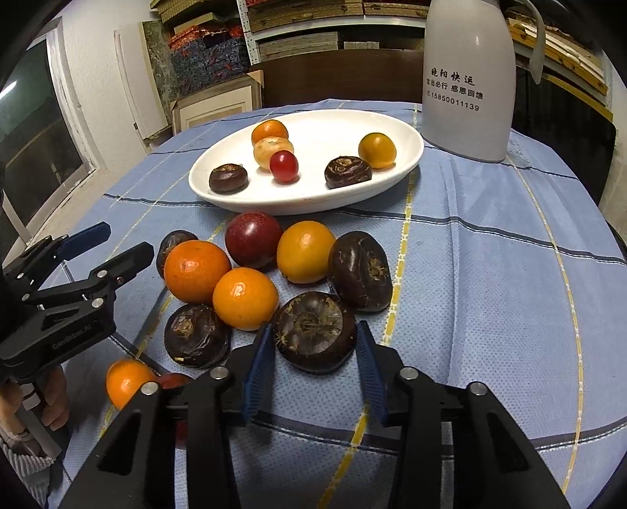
**Question:** The red tomato at <284, 163> needs to end up where the dark brown round fruit at <316, 338> is; how far left/right, up/down and forward/back should it go by the camera's axes? Answer in inches.
**Answer:** right: 1.2, then down: 5.1, then back: 3.9

**Question:** Does the tall white plastic jug at <469, 87> lie farther from the camera than the white plate at <321, 135>, or closer to it?
**Answer:** closer

**Question:** Locate the dark brown round fruit at <316, 338> first; is the tall white plastic jug at <469, 87> on its left or right side in the image?
**Answer:** right

**Question:** in the image, relative to the white plate at <321, 135>, is the tall white plastic jug at <469, 87> left or right?
**Answer:** right

**Question:** In the image, is the dark brown round fruit at <316, 338> up or down from the white plate at <321, 135>?
**Answer:** down

**Question:** Is a gripper opening of 4 in too small to fit around the dark brown round fruit at <316, 338>? (Y/N)
**Answer:** N

**Question:** If the robot picked up the tall white plastic jug at <469, 87>, which way would it have to carry it in the image to reach the dark brown round fruit at <316, 338>, down or up?
**Answer:** down

